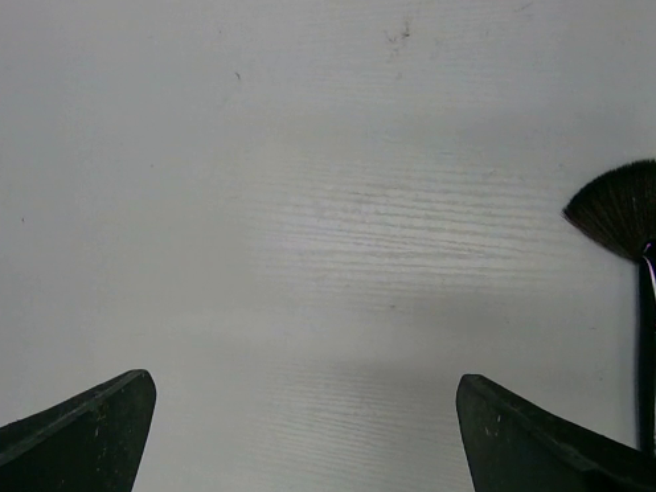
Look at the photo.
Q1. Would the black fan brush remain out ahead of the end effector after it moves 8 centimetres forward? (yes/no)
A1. Yes.

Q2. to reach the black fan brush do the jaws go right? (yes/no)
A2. Yes.

